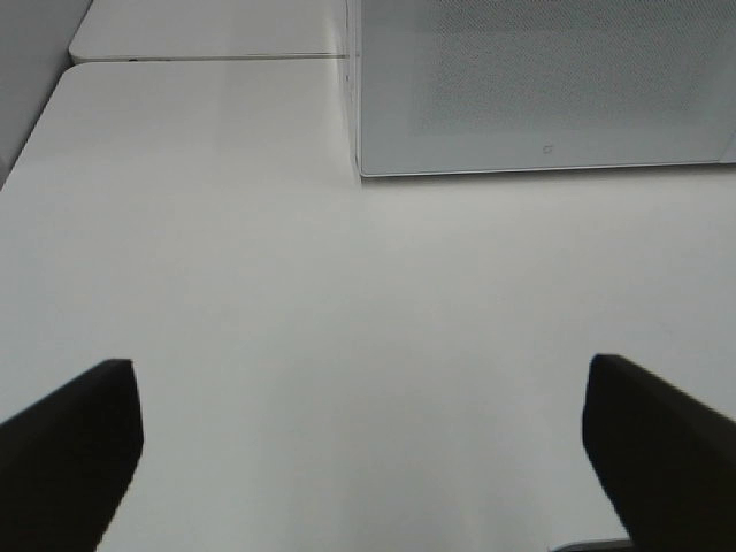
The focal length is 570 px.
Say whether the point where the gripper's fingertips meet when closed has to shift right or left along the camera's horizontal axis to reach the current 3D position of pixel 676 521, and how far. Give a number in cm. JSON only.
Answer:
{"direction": "right", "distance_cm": 5.0}

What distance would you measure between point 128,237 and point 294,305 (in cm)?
16.6

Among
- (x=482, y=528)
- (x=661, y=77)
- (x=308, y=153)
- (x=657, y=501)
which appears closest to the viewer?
(x=657, y=501)

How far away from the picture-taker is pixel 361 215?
50.5cm

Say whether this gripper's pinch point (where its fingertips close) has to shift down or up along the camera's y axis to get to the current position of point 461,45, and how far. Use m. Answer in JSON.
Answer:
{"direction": "up", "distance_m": 0.185}

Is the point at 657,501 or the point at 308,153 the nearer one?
the point at 657,501

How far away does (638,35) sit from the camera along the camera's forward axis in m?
0.427

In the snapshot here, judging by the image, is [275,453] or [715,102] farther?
[715,102]

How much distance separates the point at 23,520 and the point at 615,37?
46.3 centimetres

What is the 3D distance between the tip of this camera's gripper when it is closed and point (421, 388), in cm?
28.3

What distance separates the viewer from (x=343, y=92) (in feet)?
2.073

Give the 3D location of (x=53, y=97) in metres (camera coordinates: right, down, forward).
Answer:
(-0.343, -0.169, 0.630)

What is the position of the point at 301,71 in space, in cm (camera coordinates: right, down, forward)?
(-7.4, -20.7, 65.8)

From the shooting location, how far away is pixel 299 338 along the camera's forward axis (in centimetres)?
42.1

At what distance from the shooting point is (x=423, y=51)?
0.427 metres

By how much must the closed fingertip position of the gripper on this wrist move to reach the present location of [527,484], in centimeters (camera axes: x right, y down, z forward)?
(9.9, 11.1, 22.9)

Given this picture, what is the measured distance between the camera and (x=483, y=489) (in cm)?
34.8

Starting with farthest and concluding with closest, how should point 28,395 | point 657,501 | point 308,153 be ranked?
point 308,153
point 28,395
point 657,501

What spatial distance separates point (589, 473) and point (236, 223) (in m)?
0.333

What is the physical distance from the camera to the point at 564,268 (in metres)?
0.461

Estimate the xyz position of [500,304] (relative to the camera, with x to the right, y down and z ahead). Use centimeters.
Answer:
(10.4, 4.1, 43.9)

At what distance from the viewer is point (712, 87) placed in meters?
0.464

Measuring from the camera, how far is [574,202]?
51.0cm

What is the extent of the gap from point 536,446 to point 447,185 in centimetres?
24.8

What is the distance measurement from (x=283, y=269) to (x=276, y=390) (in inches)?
4.26

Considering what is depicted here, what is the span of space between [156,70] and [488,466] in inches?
21.97

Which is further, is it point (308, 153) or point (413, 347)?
point (308, 153)
